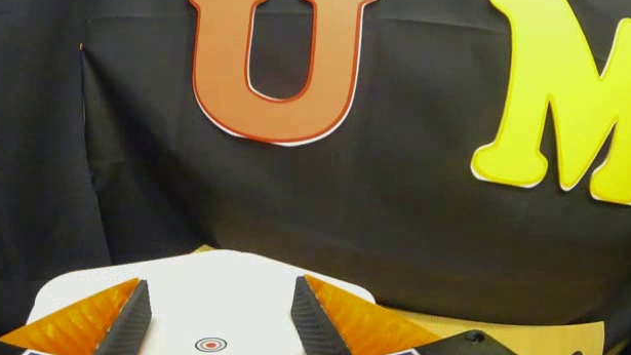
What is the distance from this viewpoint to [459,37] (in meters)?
0.348

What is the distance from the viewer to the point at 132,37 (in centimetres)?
46.3

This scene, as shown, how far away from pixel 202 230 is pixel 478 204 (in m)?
0.511

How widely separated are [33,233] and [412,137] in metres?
0.766

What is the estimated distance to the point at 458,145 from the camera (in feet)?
1.267

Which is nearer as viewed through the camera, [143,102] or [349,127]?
[349,127]

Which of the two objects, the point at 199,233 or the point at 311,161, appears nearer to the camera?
the point at 311,161

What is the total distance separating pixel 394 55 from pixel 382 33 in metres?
0.036

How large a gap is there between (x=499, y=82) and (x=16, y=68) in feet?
2.595

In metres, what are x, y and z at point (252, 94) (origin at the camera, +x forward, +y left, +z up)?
(0.446, 0.086, 0.133)

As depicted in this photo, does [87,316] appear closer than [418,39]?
Yes

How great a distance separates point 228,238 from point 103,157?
32.2 cm

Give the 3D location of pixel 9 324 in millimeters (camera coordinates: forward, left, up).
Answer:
(484, 732, -479)

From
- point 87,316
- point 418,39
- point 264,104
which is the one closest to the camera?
point 87,316

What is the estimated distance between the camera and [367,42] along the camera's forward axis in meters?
0.385

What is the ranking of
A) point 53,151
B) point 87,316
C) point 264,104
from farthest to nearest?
point 53,151, point 264,104, point 87,316

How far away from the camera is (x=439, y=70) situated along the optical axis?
0.369 meters

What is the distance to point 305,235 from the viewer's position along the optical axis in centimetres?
48.9

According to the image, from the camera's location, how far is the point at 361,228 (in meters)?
0.458

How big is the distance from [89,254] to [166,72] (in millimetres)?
547

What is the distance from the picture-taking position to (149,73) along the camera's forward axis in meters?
0.479

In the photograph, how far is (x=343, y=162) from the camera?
1.438 ft

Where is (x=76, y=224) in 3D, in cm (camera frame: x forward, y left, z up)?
(59.5, 53.1, -13.7)
